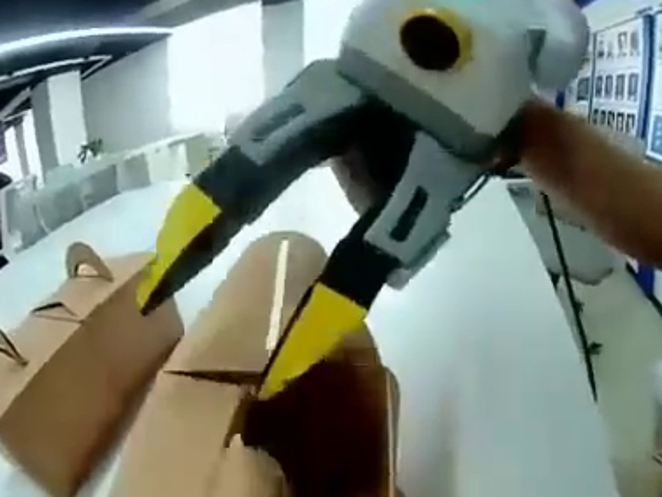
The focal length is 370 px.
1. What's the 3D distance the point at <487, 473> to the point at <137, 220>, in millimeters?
They're about 790 mm apart.
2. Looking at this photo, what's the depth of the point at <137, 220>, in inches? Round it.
That's 29 in.
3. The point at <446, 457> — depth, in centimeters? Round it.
Roughly 18 cm.
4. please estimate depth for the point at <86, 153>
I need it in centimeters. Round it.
The depth is 355 cm.
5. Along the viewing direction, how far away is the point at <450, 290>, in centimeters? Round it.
Roughly 36 cm from the viewpoint.
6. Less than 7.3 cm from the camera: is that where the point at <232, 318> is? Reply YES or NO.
NO
